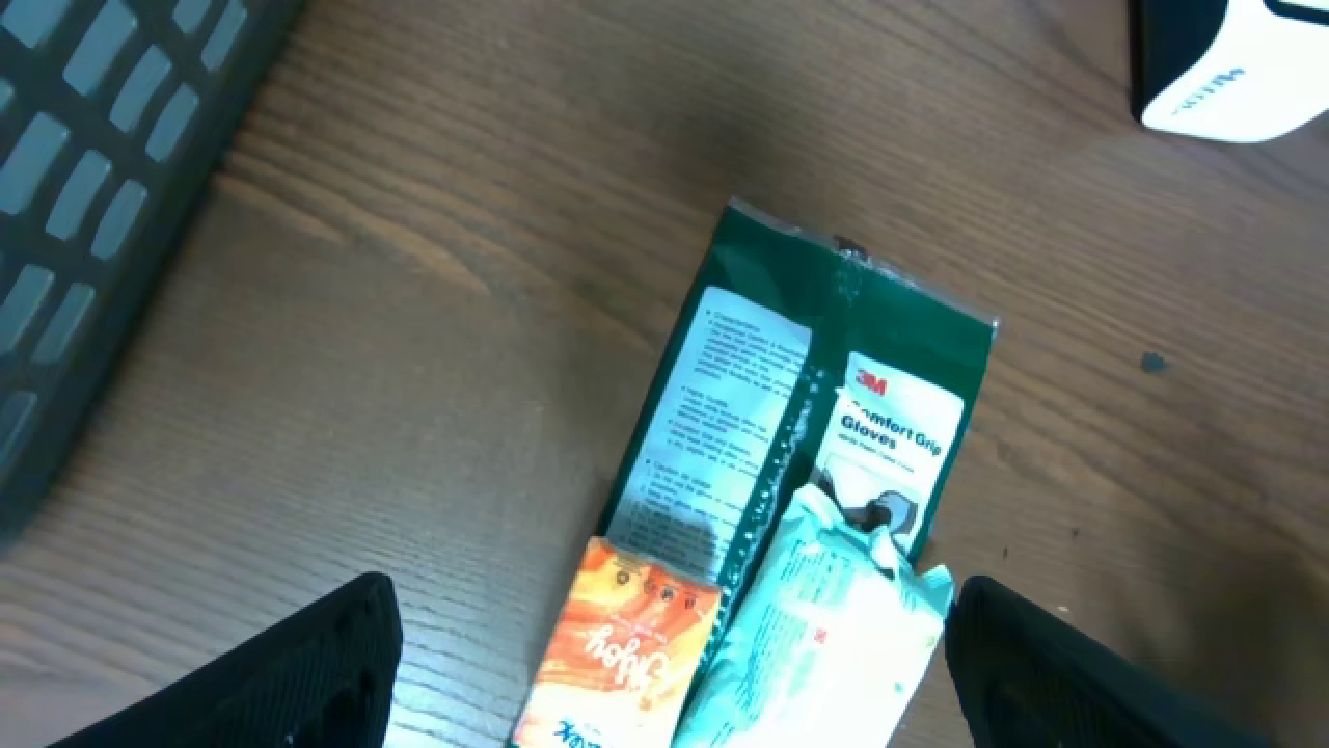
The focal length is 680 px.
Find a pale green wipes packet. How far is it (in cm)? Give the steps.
Pixel: (833, 636)
Edge pixels: (737, 613), (908, 697)
Apparent size = sqrt((908 - 737)^2 + (697 - 613)^2) = 191 px
Physical size: about 7.2 cm
Depth = focal length * physical size / apparent size = 680 * 7.2 / 191 = 25.6 cm
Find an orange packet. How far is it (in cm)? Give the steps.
Pixel: (638, 611)
Edge pixels: (552, 639), (686, 689)
Apparent size = sqrt((686 - 552)^2 + (689 - 639)^2) = 143 px
Physical size: about 5.0 cm
Depth = focal length * physical size / apparent size = 680 * 5.0 / 143 = 23.8 cm
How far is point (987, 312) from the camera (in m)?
0.322
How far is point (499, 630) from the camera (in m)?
0.265
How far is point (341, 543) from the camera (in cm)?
26.0
